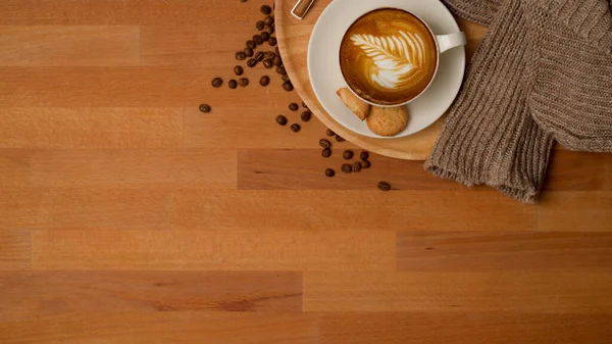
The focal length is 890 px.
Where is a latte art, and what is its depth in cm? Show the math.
Location: (388, 56)
Edge pixels: (340, 64), (437, 49)
Size in pixels = √((437 − 340)² + (64 − 49)²) = 98 px
Physical size ≈ 9.6 cm
Depth = focal length × physical size / size in pixels = 890 × 9.6 / 98 = 87.2 cm
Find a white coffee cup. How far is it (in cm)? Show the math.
Location: (440, 49)
Edge pixels: (359, 98), (462, 32)
Size in pixels = √((462 − 359)² + (98 − 32)²) = 122 px
Physical size ≈ 11.9 cm
Depth = focal length × physical size / size in pixels = 890 × 11.9 / 122 = 86.8 cm
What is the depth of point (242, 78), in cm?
103.2
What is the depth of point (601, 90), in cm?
91.8
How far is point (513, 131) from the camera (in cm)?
93.6
